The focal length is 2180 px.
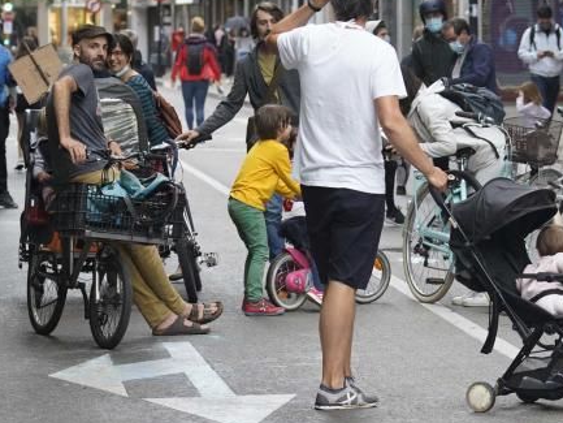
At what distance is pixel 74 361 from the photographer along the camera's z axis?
36.4 ft

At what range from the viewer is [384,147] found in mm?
16511

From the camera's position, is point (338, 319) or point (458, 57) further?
point (458, 57)

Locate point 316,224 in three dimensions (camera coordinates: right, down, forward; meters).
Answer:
(0.15, 0.06, 9.33)

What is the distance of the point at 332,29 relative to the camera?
30.3 ft

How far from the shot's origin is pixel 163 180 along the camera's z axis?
1148 centimetres

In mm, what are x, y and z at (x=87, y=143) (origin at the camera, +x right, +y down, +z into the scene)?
(-1040, -363, 11830)

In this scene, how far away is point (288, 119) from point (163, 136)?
1088 millimetres

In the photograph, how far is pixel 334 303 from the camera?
9.16 metres

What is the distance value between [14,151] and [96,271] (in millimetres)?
20469

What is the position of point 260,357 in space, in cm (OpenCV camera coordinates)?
(-11, 74, 1103)

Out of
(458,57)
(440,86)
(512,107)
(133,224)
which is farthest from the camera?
(512,107)

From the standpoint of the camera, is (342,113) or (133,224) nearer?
(342,113)

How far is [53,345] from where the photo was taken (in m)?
11.7

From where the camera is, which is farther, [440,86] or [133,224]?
[440,86]

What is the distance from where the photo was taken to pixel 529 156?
50.5 feet

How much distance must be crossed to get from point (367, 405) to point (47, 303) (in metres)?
3.27

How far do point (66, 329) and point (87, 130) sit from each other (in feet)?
4.09

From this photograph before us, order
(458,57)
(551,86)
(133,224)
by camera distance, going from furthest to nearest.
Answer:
(551,86)
(458,57)
(133,224)

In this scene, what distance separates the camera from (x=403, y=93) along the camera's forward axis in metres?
9.40

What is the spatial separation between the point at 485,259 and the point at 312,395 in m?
1.02

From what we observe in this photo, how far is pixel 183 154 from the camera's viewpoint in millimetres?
30742

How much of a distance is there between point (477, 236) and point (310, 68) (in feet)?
3.33
